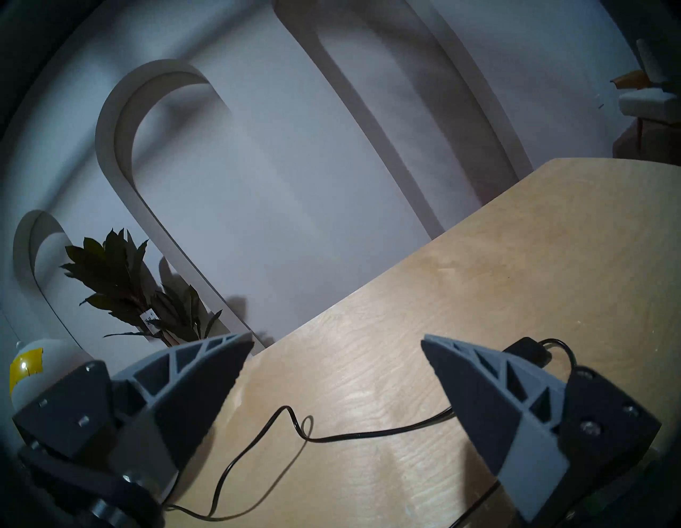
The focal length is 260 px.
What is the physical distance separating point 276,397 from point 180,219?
1.536 metres

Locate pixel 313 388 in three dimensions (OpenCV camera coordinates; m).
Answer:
(-0.031, 0.170, 0.339)

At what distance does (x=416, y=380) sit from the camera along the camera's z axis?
0.249 metres

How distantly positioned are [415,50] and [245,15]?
1.031 m

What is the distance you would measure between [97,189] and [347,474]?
1.868 meters

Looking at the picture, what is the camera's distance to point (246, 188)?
4.983 ft

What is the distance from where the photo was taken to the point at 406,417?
0.221 meters

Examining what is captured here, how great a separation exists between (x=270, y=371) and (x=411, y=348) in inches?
11.15

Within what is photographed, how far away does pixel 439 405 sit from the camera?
0.211 metres

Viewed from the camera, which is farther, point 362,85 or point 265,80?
point 362,85

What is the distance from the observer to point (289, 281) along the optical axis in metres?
1.657

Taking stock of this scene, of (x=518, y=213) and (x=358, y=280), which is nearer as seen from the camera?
(x=518, y=213)

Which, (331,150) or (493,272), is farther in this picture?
(331,150)

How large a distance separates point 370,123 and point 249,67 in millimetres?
749

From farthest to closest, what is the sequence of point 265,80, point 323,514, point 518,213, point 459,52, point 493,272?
point 459,52, point 265,80, point 518,213, point 493,272, point 323,514

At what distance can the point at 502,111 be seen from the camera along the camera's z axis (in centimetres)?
137.8

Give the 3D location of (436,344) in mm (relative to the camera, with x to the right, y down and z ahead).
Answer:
(38, 31, 96)

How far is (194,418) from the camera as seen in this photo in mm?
70

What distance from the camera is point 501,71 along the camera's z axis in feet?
4.273

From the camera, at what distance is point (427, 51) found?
143.8 centimetres

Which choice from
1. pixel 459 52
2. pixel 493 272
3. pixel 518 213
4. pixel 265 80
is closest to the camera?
pixel 493 272

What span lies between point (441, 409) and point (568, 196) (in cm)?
34.8

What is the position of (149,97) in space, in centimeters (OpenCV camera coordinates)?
(-114.6, -100.9, 134.1)
